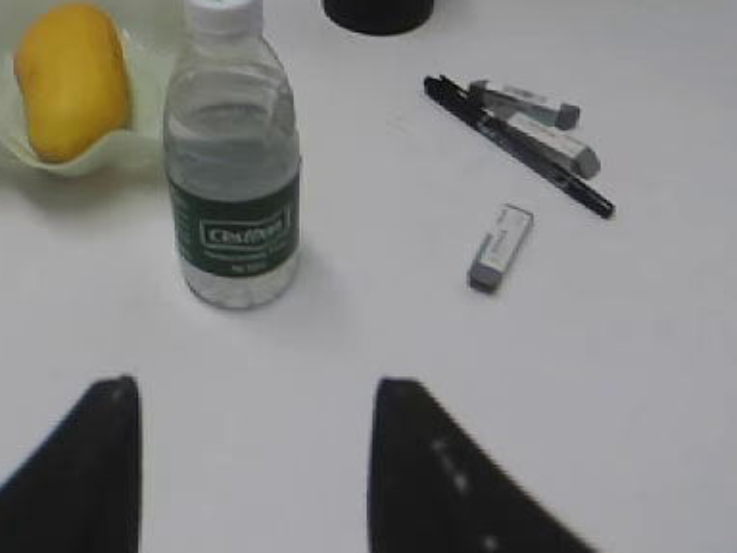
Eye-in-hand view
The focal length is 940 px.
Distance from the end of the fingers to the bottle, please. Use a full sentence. The bottle lies roughly 27.6 cm from the fingertips.
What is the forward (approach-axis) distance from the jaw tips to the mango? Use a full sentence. The approach-axis offset between the TCP and the mango is 42.0 cm.
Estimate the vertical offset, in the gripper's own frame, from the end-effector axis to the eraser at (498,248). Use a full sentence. The up/down move of the end effector in its own frame that lines it up with the eraser at (498,248) is 12.0 cm down.
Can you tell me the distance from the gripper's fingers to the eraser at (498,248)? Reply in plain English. Straight-line range from the fingertips to the eraser at (498,248): 37.9 cm.
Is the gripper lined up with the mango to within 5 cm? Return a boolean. False
